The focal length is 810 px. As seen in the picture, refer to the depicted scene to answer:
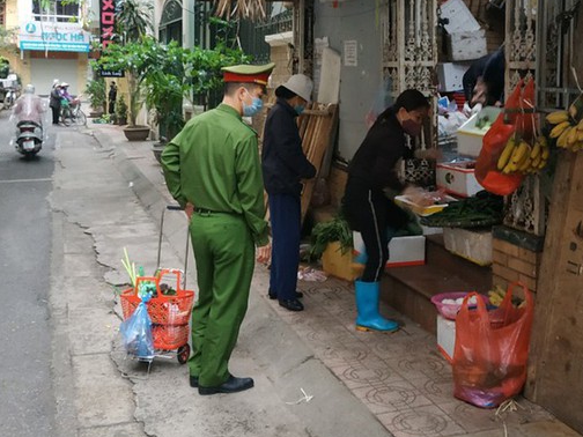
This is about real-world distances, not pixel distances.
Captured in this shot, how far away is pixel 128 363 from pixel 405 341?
1990 mm

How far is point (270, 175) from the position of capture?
6.84 metres

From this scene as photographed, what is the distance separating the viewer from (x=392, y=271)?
6705mm

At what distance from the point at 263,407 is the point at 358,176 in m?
1.89

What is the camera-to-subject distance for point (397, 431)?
4278 mm

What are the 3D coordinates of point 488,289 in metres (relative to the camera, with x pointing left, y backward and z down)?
(-1.45, -5.90, 0.52)

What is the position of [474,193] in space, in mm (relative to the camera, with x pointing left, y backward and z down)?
(-1522, -6658, -206)

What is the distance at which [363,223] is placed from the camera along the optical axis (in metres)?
6.02

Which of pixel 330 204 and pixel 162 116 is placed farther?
pixel 162 116

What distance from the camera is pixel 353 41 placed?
27.9 feet

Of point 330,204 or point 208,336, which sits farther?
point 330,204

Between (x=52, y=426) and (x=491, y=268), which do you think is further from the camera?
(x=491, y=268)

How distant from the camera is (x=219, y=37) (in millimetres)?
15601

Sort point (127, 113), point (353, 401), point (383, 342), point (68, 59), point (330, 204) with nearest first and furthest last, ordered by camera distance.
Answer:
1. point (353, 401)
2. point (383, 342)
3. point (330, 204)
4. point (127, 113)
5. point (68, 59)

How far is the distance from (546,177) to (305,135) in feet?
15.3

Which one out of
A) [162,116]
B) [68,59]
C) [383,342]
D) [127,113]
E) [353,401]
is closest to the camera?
[353,401]

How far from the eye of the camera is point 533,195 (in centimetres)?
479

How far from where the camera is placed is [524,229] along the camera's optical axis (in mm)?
4922

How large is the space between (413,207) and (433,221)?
188 millimetres

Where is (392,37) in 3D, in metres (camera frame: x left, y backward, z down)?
(-0.90, -7.18, -1.62)

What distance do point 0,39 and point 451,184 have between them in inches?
1835

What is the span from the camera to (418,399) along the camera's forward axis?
15.6ft

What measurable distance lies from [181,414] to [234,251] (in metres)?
1.04
